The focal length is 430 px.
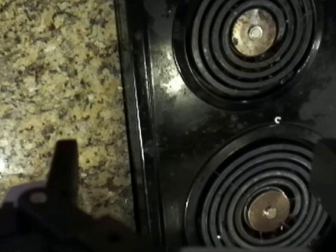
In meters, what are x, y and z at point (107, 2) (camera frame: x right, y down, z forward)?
(-0.074, -0.152, 0.522)

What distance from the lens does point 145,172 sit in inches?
18.98

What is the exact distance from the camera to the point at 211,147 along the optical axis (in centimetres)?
50.4

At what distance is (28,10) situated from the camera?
49.9 cm

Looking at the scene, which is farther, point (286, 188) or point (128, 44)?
point (286, 188)

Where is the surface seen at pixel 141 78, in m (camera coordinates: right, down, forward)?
(-0.029, -0.052, 0.468)

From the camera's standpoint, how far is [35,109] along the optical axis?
530 mm

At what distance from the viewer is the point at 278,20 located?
1.601 ft

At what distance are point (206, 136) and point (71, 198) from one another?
15.04 inches

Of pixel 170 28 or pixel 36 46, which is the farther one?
pixel 36 46

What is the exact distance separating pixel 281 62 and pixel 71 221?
0.44 meters

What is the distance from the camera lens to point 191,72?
477 millimetres

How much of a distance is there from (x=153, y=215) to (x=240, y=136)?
0.13 m

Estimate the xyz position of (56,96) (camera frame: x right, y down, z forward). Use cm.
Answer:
(-14.0, -3.7, 53.3)

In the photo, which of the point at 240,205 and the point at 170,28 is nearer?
the point at 170,28

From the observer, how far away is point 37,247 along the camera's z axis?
0.362ft

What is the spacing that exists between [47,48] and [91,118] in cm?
10.4

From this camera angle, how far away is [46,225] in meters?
0.10

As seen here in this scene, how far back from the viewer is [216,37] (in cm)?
47.4

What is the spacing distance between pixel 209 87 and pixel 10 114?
9.66 inches

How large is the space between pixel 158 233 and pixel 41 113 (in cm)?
20.5
